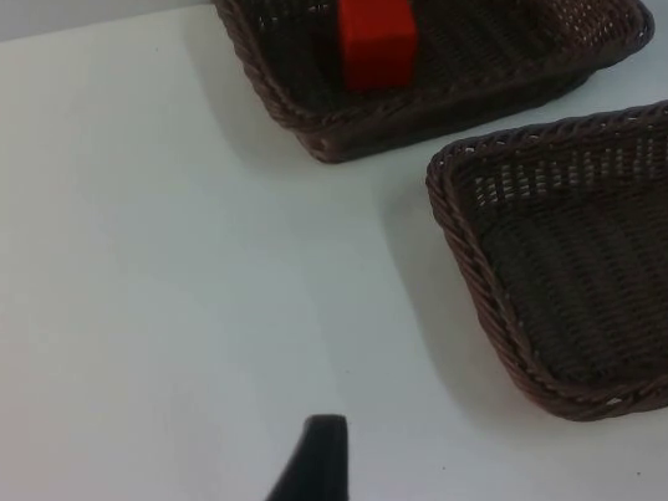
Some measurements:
(1) From the camera, how far is the surface at column 125, row 383?
Solution: 45.2 centimeters
(2) Which object lies further away from the lens, the surface at column 536, row 35 or the surface at column 346, row 238?
Solution: the surface at column 536, row 35
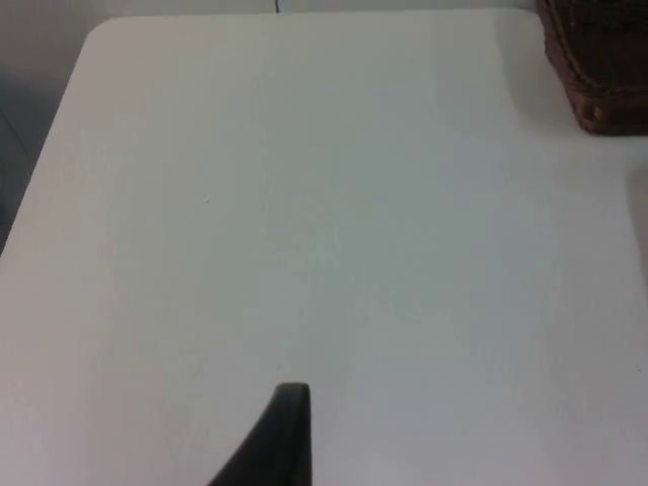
(3) From the camera, how far is the surface at column 425, row 67?
Solution: 64.0 centimeters
(4) Which object lies further away from the lens, the surface at column 203, row 389 or the surface at column 170, row 61?
Solution: the surface at column 170, row 61
